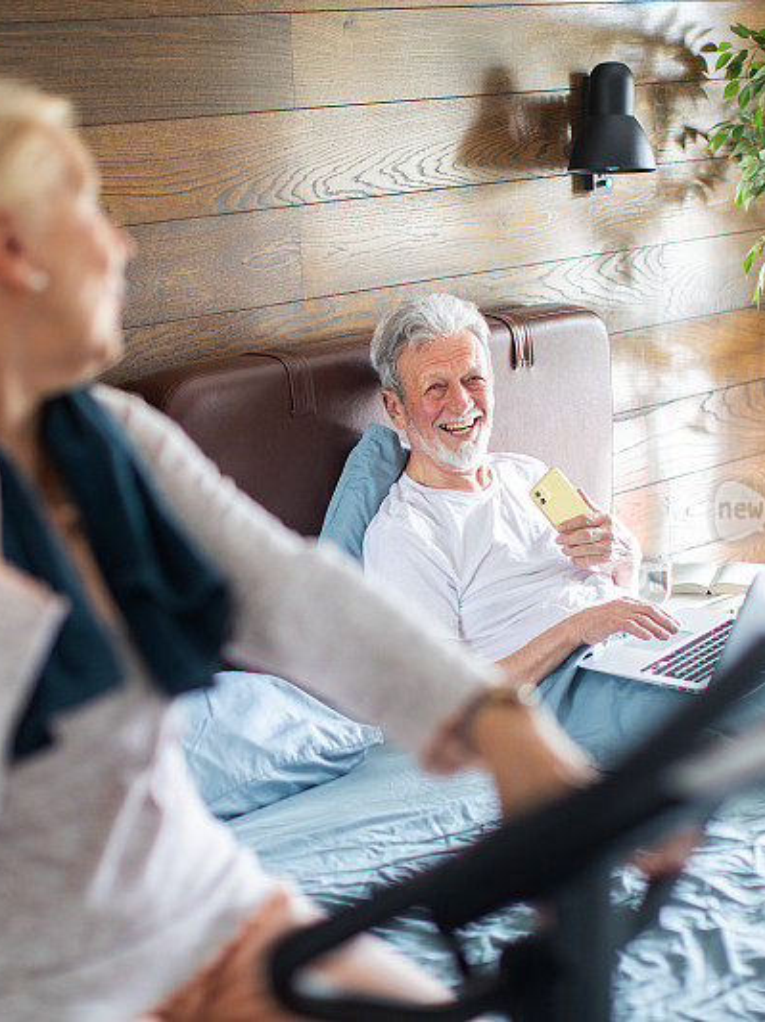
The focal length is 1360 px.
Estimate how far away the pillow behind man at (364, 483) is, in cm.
236.9
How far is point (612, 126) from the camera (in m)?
2.775
